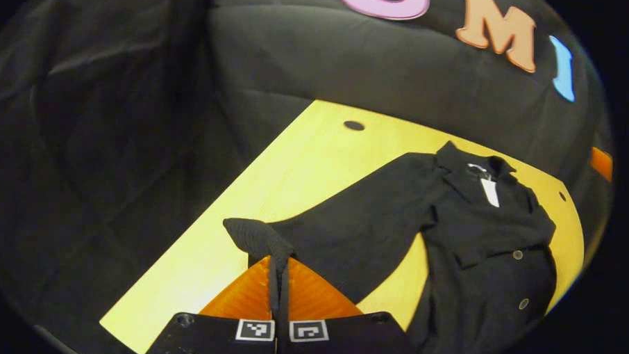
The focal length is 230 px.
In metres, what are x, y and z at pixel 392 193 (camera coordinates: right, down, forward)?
(0.118, 0.029, 0.317)

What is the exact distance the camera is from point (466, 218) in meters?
0.276

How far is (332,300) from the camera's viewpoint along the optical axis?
0.305 ft

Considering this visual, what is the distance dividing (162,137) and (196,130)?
169mm

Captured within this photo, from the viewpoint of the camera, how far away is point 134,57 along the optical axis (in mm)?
279

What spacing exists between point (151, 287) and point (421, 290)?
0.952 ft

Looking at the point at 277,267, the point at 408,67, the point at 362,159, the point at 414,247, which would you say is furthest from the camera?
the point at 408,67

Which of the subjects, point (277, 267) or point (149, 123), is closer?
point (277, 267)

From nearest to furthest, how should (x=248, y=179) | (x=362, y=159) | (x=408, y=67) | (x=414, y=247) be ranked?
(x=414, y=247), (x=248, y=179), (x=362, y=159), (x=408, y=67)

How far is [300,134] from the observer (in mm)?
447

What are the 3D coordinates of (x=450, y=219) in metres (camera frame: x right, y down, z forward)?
(0.202, 0.072, 0.273)

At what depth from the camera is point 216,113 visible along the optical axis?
730mm

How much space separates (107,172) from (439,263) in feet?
1.938

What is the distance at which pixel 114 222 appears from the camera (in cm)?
32.9

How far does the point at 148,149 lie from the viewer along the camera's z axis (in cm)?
41.5

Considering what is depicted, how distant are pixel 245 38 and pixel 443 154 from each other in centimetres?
67.6

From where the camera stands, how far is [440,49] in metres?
0.447

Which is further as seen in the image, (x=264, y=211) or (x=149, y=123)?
(x=149, y=123)

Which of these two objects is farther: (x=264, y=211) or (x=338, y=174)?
(x=338, y=174)

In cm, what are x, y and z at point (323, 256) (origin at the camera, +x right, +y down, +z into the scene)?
(1.2, 9.9, 22.6)

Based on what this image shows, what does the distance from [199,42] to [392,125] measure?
65.8 centimetres

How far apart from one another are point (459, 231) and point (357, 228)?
0.506 ft

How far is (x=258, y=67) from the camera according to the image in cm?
61.1
